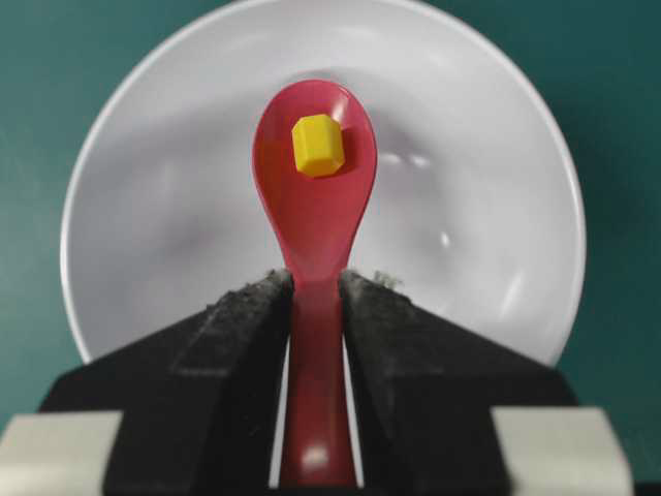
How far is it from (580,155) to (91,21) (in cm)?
19.9

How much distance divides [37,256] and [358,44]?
0.504 feet

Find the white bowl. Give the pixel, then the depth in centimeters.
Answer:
(486, 207), 21.0 centimeters

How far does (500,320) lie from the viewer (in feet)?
0.653

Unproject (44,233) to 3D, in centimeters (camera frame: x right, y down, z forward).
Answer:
(-11.2, -1.0, 26.8)

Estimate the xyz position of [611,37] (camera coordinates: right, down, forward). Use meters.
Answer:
(0.105, -0.081, 0.246)

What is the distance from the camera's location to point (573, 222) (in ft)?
0.569

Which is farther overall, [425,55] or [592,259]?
[592,259]

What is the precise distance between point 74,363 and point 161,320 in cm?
6.2

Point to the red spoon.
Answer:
(315, 217)

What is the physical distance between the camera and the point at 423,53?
199 mm

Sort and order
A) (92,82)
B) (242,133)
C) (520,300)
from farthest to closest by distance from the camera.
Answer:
(92,82) > (242,133) > (520,300)

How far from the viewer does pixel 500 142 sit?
19.9 centimetres

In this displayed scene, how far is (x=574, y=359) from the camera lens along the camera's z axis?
9.37 inches

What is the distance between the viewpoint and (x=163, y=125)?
8.32 inches

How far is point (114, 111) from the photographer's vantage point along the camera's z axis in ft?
0.646

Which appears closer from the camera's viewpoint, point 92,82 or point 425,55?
point 425,55

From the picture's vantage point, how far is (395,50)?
203 mm

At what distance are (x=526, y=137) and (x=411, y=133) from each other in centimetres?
4.6
